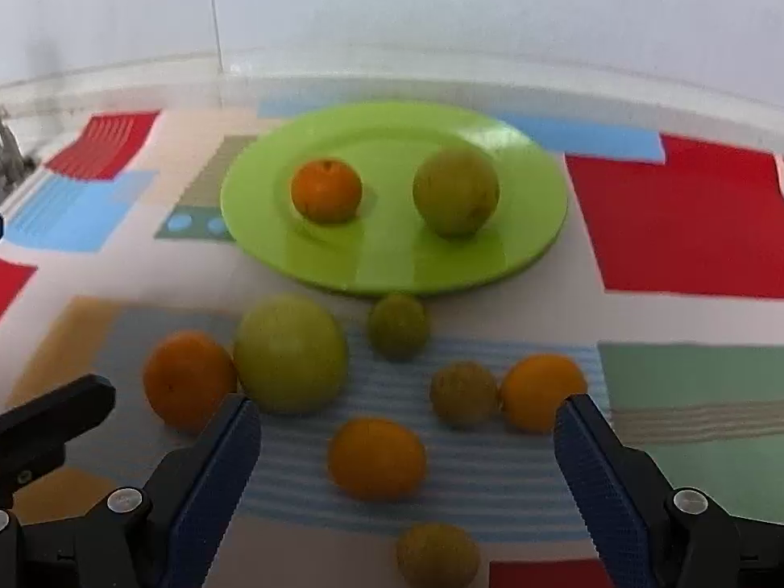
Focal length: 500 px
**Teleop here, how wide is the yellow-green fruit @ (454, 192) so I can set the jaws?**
0.052 m

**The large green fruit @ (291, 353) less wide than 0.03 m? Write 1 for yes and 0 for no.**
0

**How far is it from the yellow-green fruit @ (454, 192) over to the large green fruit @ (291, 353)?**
0.127 m

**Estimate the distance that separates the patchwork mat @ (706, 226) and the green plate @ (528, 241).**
0.156 m

